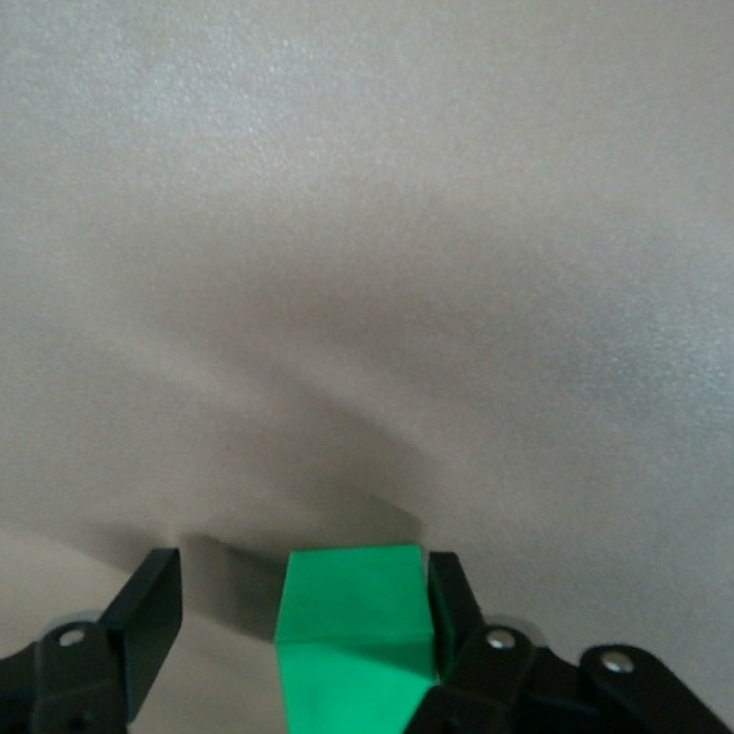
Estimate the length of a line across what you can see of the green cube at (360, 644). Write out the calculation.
Physical span ≈ 3.2 cm
Opposite edges: (277, 649), (432, 640)
Apparent span = √((432 − 277)² + (649 − 640)²) = 155 px
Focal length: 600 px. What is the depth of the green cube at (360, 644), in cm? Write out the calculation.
Distance from the camera = focal length × physical span ÷ apparent span = 600 × 3.2 ÷ 155 = 12.4 cm
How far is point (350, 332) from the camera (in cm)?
14.3
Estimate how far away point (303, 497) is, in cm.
15.6
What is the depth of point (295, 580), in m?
0.143
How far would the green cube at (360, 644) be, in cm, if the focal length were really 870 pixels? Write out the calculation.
Distance from the camera = focal length × physical span ÷ apparent span = 870 × 3.2 ÷ 155 = 18.0 cm
